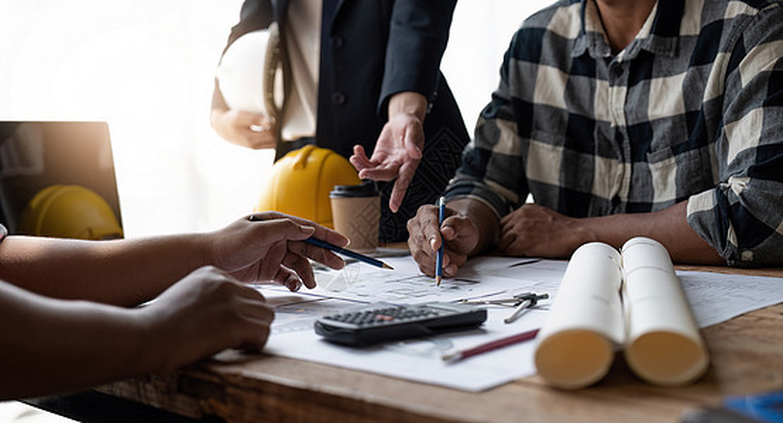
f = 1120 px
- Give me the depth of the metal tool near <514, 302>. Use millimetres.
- about 1274 millimetres
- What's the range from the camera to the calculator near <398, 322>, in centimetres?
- about 111.2 centimetres
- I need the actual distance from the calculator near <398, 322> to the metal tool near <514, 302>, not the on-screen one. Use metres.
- about 0.210 metres
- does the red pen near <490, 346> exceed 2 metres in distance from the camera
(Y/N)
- N
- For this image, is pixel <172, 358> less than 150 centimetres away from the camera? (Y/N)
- Y
